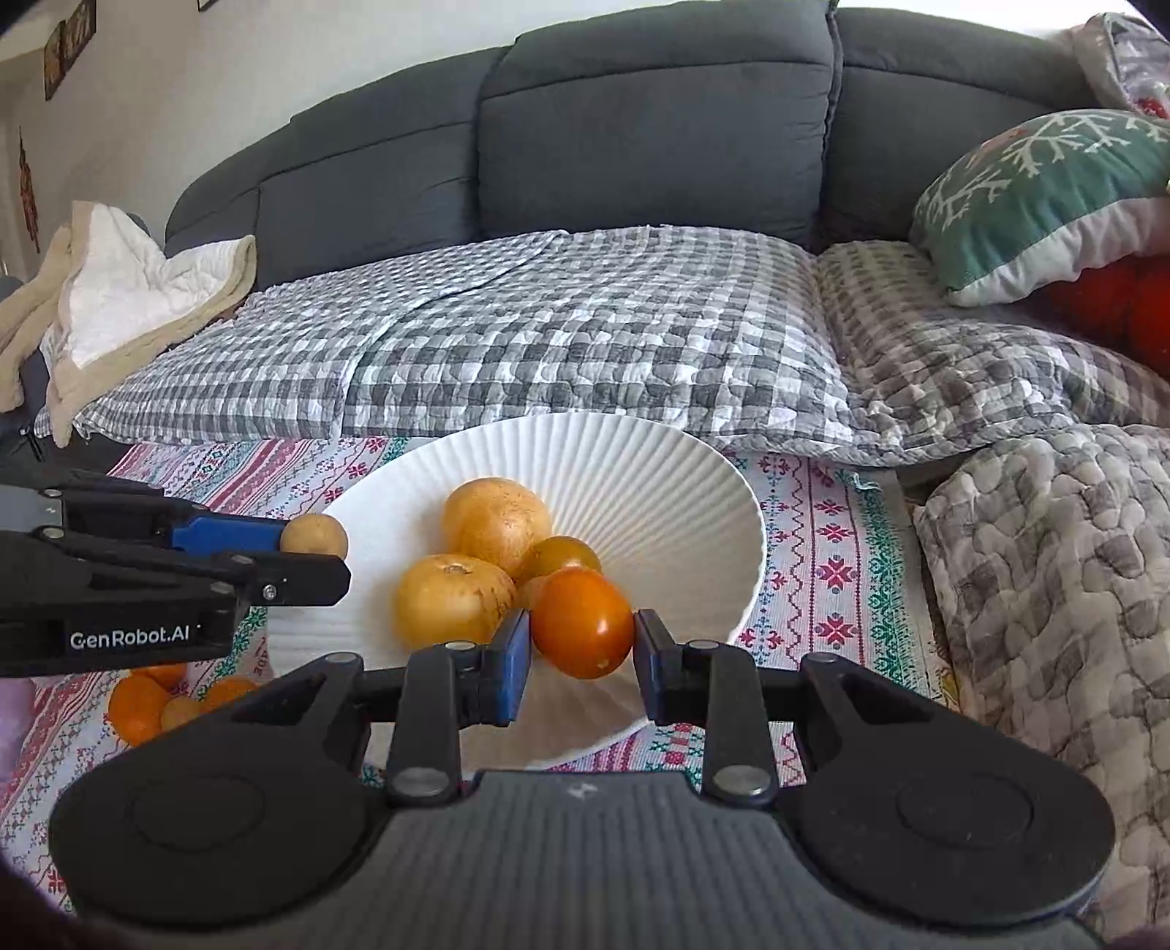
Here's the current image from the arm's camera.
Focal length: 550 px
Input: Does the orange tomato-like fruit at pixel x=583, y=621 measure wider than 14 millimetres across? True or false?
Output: True
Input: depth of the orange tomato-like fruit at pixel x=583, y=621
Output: 141 millimetres
